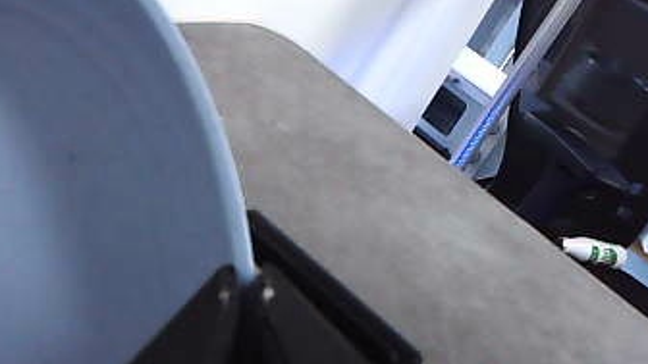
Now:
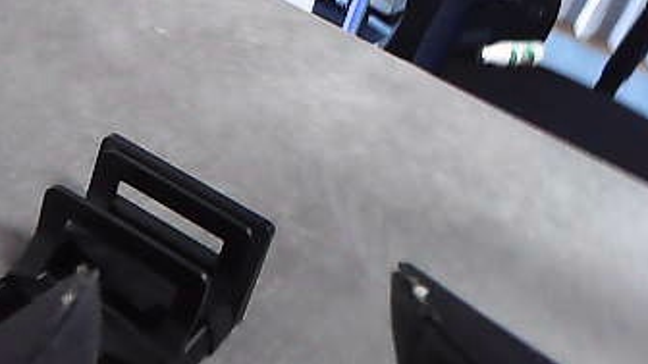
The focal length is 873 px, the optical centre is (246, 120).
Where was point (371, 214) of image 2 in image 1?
out of view
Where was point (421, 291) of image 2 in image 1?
on the gripper
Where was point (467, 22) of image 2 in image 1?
[557, 206]
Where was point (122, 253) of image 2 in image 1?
hidden
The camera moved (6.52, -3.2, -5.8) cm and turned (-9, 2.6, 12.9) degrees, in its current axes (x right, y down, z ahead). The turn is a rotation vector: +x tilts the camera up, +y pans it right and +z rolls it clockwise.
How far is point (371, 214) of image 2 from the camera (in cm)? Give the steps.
In image 1: out of view, so can't triangulate
Depth by eye ≈ 66.9 cm
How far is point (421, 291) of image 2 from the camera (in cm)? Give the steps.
In image 1: it moves with the camera, so can't triangulate
Depth by eye ≈ 11.9 cm
